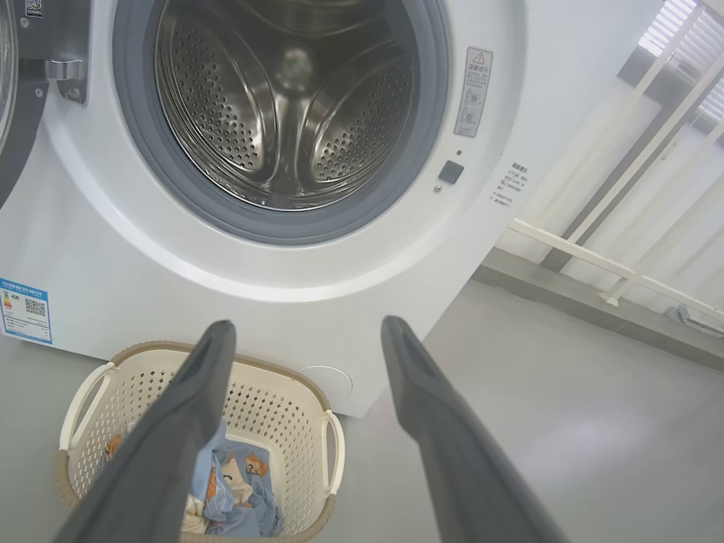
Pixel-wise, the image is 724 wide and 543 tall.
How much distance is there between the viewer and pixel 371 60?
1.897 ft

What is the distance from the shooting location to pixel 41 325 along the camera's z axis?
449 millimetres

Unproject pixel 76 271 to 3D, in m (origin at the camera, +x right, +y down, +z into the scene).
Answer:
(-0.339, 0.001, 0.408)

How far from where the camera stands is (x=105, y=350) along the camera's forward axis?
487 millimetres

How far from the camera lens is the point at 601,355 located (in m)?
1.32

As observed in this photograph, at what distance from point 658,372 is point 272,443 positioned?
1.43 metres

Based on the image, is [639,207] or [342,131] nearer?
[342,131]

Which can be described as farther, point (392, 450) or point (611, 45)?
point (392, 450)

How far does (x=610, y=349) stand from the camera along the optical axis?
1378 mm

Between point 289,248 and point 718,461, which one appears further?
point 718,461

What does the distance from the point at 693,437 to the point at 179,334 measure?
1.40 meters

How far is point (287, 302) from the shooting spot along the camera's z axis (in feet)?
1.56

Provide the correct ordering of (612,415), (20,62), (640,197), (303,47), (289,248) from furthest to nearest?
1. (640,197)
2. (612,415)
3. (303,47)
4. (289,248)
5. (20,62)

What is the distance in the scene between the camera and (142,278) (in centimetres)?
42.5

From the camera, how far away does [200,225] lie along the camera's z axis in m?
0.41

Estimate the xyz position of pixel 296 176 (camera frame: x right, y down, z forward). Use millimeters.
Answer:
(-116, -166, 658)

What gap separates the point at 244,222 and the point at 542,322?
1.19 metres

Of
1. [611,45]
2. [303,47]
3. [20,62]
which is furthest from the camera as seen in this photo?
[303,47]

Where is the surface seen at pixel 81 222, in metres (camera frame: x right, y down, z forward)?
(-0.304, -0.052, 0.373)

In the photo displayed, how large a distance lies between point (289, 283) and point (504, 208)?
0.873 feet

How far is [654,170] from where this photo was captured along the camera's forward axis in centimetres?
126.0

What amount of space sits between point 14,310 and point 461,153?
581 mm

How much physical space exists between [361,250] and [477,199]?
5.51 inches
